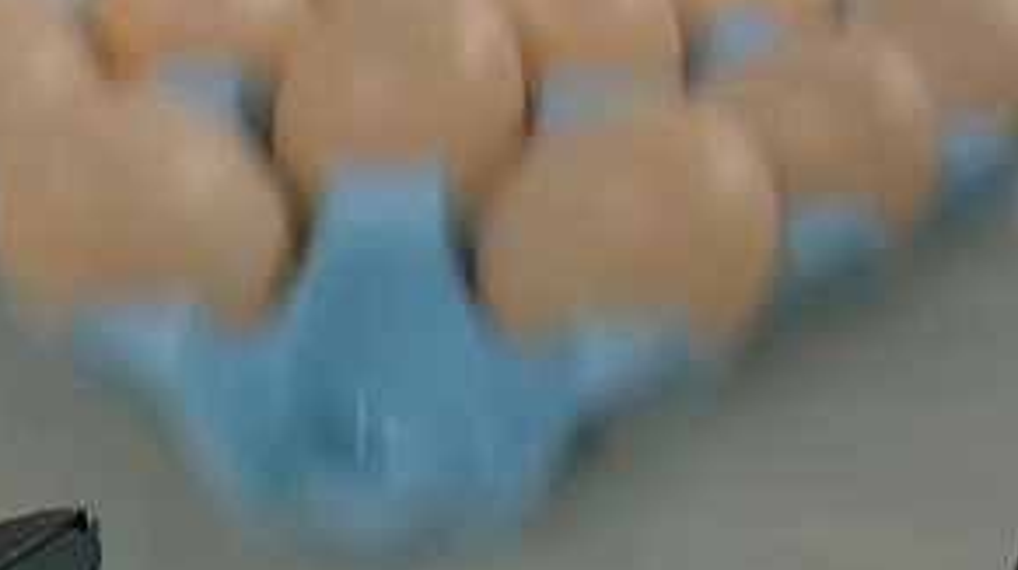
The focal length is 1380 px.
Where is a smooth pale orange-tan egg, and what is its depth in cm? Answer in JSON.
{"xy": [648, 211], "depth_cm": 19.5}
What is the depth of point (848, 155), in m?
0.216
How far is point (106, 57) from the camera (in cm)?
23.7
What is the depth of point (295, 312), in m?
0.193
